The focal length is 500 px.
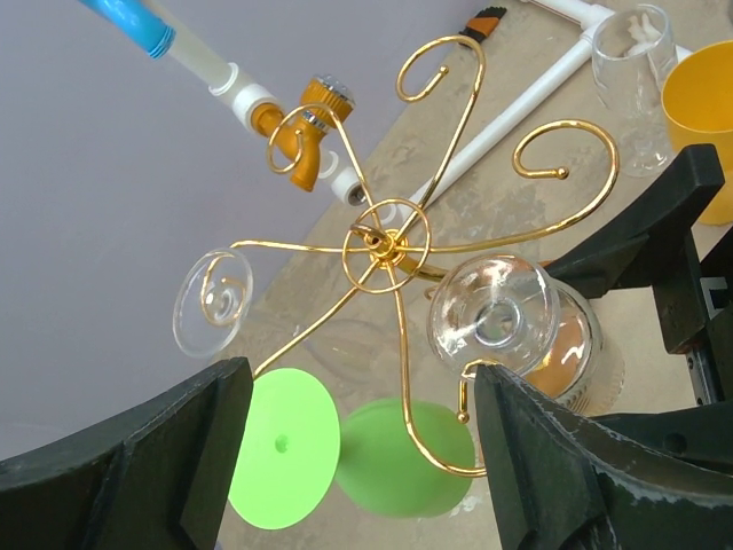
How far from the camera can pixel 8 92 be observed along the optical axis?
489mm

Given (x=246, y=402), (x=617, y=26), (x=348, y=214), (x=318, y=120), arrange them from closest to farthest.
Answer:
1. (x=246, y=402)
2. (x=318, y=120)
3. (x=617, y=26)
4. (x=348, y=214)

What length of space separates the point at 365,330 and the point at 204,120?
0.33 meters

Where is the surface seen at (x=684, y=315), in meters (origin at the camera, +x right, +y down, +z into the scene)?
(0.150, 0.019, 0.225)

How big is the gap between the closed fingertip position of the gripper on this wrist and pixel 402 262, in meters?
0.15

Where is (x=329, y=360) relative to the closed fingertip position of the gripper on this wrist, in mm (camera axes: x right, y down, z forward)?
(-48, 90, 519)

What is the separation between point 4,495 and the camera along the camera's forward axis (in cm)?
5.1

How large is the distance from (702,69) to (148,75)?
54.2 cm

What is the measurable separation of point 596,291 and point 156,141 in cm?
52.2

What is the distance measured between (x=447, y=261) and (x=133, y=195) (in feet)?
1.29

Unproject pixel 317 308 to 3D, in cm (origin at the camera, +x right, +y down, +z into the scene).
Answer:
(-6.9, 4.9, 71.2)

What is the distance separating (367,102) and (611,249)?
564 mm

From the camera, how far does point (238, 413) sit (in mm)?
130

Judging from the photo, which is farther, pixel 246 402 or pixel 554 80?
pixel 554 80

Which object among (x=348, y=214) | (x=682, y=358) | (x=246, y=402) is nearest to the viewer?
(x=246, y=402)

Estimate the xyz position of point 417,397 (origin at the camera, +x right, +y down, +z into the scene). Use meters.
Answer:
(0.061, 0.144, 0.581)

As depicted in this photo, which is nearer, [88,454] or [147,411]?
[88,454]

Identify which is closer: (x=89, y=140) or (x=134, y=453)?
(x=134, y=453)

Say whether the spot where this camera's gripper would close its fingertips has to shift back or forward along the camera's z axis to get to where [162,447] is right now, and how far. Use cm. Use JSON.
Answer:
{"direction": "back", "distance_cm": 6.2}

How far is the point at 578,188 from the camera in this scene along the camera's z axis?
0.57m

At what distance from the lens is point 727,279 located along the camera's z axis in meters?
0.21

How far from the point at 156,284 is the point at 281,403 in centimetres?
49.4

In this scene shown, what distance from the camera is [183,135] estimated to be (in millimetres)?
604

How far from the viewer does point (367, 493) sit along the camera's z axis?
0.29m

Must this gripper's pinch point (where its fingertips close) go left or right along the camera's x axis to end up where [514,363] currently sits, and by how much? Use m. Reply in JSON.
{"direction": "right", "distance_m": 0.060}

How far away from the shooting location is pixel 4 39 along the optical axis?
469mm

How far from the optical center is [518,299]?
0.19m
